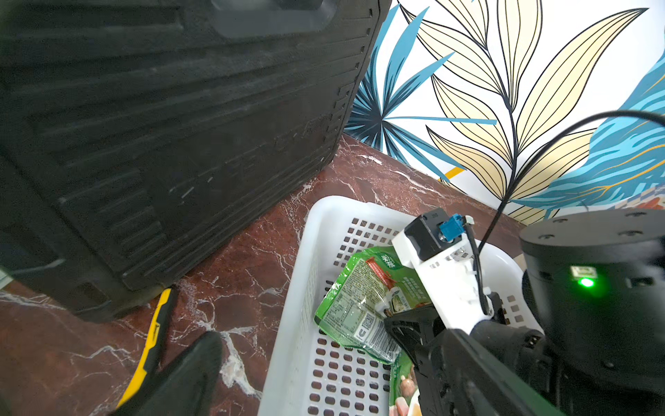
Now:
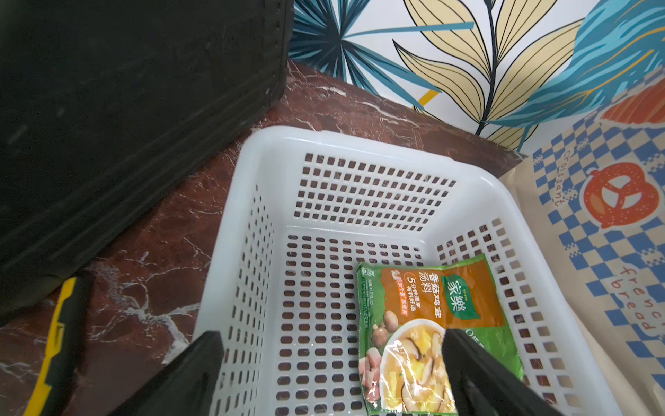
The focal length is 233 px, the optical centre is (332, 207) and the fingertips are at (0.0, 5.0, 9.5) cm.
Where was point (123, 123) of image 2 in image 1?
[235, 184]
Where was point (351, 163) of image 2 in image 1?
[387, 230]
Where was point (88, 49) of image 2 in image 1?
[235, 144]
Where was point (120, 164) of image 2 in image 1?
[223, 210]
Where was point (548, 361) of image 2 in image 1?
out of view
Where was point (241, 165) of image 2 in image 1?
[308, 224]
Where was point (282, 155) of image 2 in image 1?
[335, 217]
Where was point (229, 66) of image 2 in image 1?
[303, 145]
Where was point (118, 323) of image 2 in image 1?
[191, 332]
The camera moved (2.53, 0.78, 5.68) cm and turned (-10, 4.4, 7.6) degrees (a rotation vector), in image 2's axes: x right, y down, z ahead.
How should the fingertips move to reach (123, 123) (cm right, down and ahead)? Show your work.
Same point in image 1: (235, 184)
Lens distortion: small
Corrected for the turn = (235, 184) rotated by (10, -4.4, -7.6) degrees = (205, 156)
Parallax in x = 205 - 123 = 82 px
Pixels from centre = 205 - 332 = -127 px
Depth = (focal length · move right - pixels from centre · move ahead) / parallax = (233 · 2.53 - (-127) · 5.68) / 82 = (589.49 - (-721.36)) / 82 = 1310.85 / 82 = 16.0 cm
Right of the camera ≈ -14.4 cm
Down from the camera ≈ -5.4 cm
From the fingertips = (right, down, depth) - fingertips = (-14.4, -5.4, 16.0) - (0.0, 5.0, 9.5) = (-14.4, -10.4, 6.5) cm
Is that point where the fingertips would close? no
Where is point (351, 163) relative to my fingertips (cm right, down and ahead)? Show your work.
Same point in image 1: (387, 230)
Lens distortion: small, but non-square pixels can throw off triangulation
Estimated depth ≈ 22.3 cm
Right of the camera ≈ 1.9 cm
Down from the camera ≈ -3.9 cm
From the fingertips = (right, down, depth) - fingertips = (1.9, -3.9, 22.3) - (0.0, 5.0, 9.5) = (1.9, -8.9, 12.8) cm
Is that point where the fingertips would close? no
